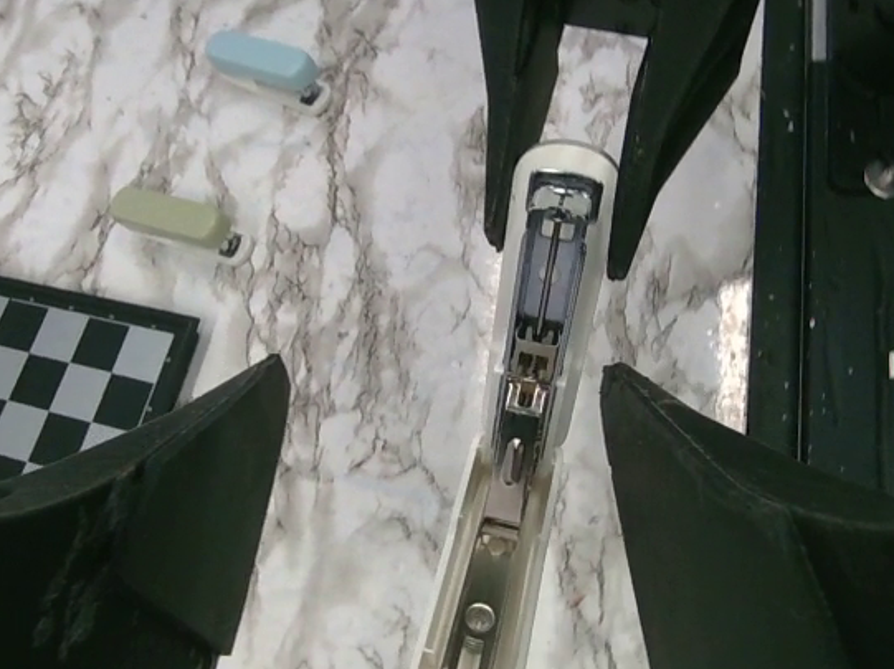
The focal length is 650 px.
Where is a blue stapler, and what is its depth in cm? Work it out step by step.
Pixel: (273, 68)
Opposite edges: (208, 41), (328, 91)
Span in the image = √((328 − 208)² + (91 − 41)²) = 130 px
Actual span ≈ 10.3 cm
Depth = focal length × actual span / span in the image = 650 × 10.3 / 130 = 51.5 cm
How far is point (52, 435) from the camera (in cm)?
44.3
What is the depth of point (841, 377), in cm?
40.5
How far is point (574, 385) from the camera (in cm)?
19.2
